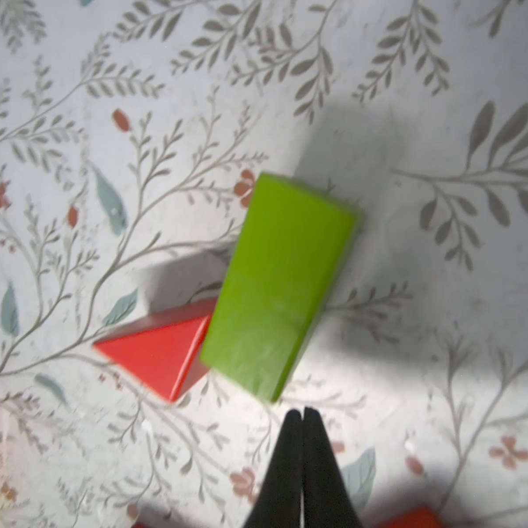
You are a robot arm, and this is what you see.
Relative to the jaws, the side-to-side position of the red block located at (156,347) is 2 in to the left.
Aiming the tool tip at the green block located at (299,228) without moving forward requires 0 in to the left and 2 in up.
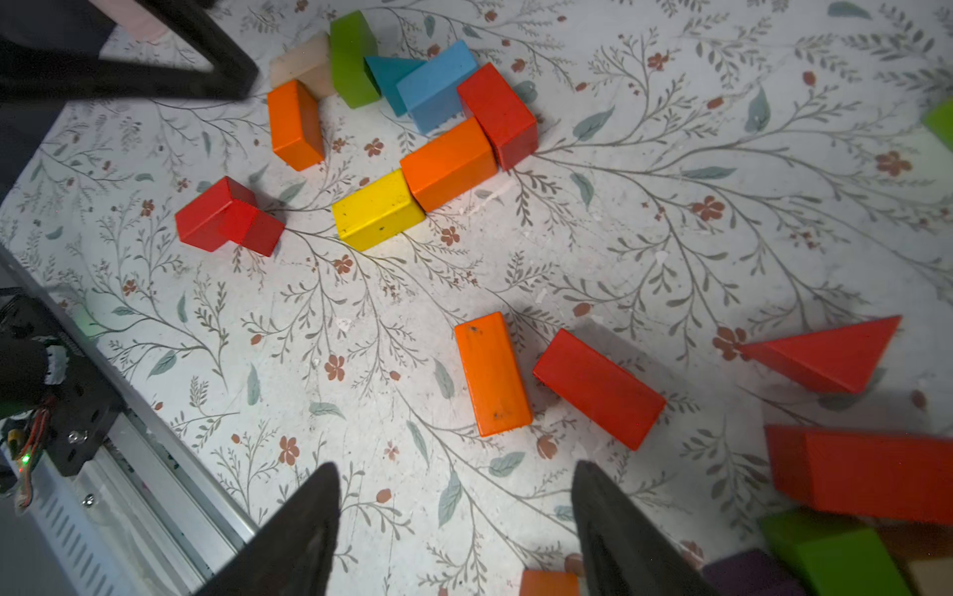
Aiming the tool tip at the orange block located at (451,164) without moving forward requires 0 in to the left and 2 in up.
